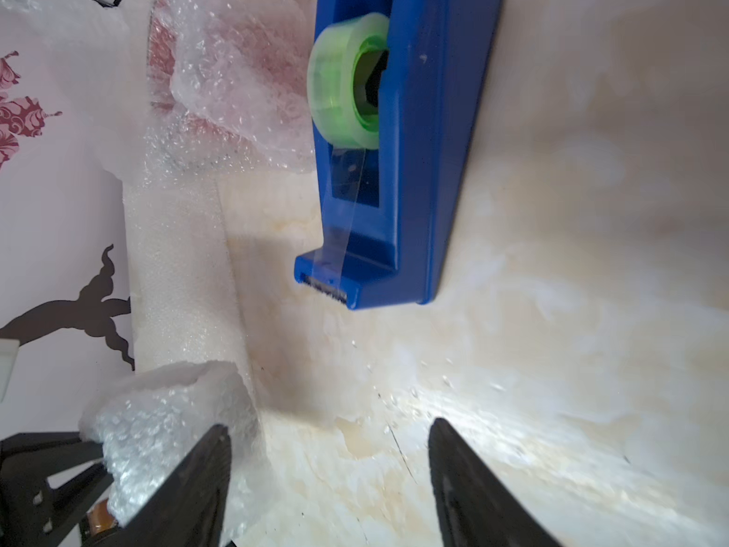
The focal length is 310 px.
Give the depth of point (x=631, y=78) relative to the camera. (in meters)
around 0.135 m
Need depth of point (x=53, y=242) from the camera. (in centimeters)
around 51.3 cm
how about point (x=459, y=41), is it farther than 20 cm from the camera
no
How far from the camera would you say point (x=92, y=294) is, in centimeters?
around 56.9 cm
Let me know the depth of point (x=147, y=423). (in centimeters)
around 20.1 cm
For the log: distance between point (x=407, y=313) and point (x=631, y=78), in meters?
around 0.142 m
